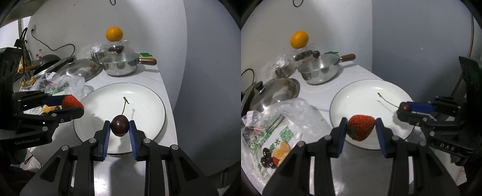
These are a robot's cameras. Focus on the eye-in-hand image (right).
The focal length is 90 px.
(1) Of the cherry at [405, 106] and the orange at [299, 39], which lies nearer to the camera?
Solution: the cherry
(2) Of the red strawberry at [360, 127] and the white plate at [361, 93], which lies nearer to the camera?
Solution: the red strawberry
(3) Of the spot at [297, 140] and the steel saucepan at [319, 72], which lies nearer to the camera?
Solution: the spot at [297, 140]
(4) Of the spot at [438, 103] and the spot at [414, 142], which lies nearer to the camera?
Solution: the spot at [438, 103]
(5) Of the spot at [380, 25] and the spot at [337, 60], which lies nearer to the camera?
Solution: the spot at [337, 60]
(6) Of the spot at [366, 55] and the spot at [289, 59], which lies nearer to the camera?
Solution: the spot at [289, 59]
